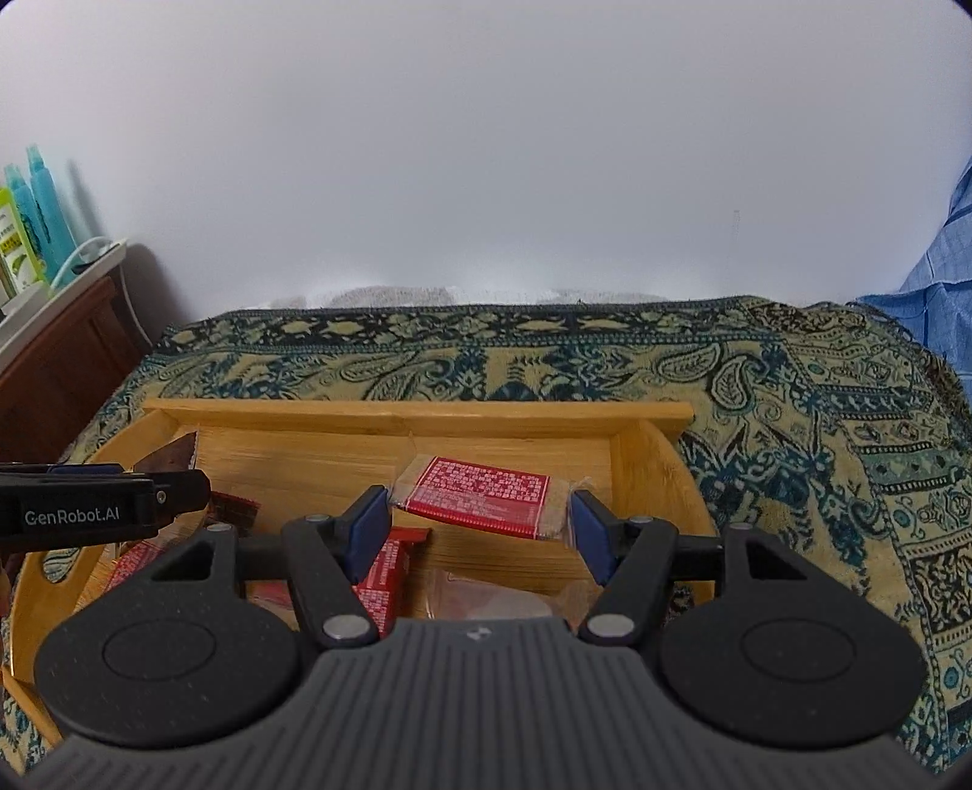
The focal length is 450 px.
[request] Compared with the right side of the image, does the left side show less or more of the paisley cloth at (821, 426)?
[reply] less
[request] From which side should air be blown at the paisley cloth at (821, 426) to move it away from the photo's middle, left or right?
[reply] left
